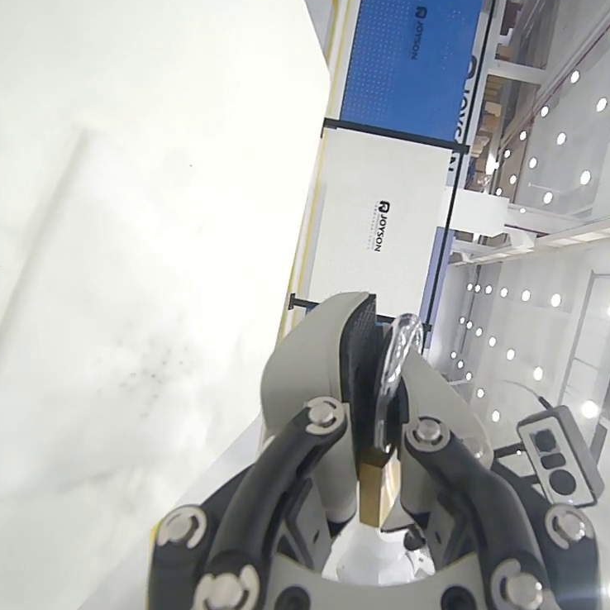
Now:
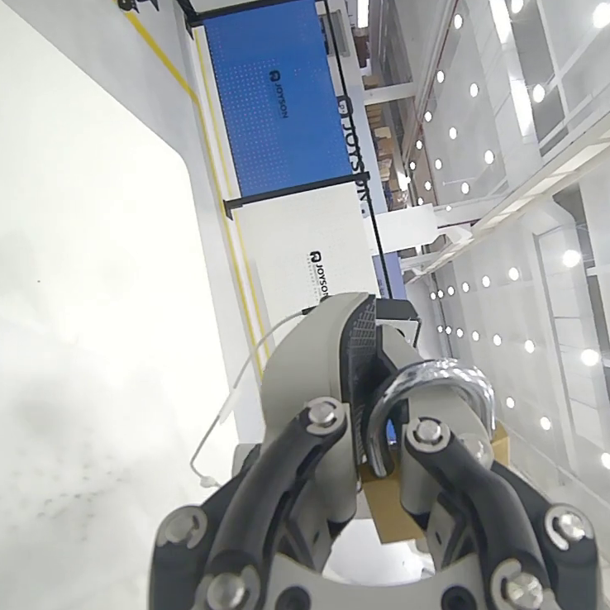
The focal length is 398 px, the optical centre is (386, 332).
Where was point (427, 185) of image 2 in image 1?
[512, 179]
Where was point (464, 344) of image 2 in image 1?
[477, 344]
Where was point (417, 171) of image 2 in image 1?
[509, 161]
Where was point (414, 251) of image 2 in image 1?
[471, 237]
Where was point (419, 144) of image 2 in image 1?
[523, 135]
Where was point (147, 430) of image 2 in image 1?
[217, 332]
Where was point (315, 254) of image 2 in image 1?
[384, 204]
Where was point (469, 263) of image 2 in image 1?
[518, 271]
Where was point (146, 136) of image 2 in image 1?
[312, 46]
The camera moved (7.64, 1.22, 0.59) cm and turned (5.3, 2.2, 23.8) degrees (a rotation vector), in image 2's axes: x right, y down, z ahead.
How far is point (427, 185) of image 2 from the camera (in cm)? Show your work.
Match in image 1: (512, 179)
Lens distortion: small
With the camera's turn undone = (512, 179) rotated by (-5.3, -2.2, -23.8) degrees = (430, 187)
Shift in x = 430 − 427 = 3 px, too small to triangulate
Depth by eye ≈ 680.4 cm
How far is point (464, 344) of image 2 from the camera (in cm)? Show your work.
Match in image 1: (477, 344)
Lens distortion: small
With the camera's turn undone = (477, 344) rotated by (-5.3, -2.2, -23.8) degrees = (466, 345)
Shift in x = 466 − 464 = 2 px, too small to triangulate
Depth by eye ≈ 725.1 cm
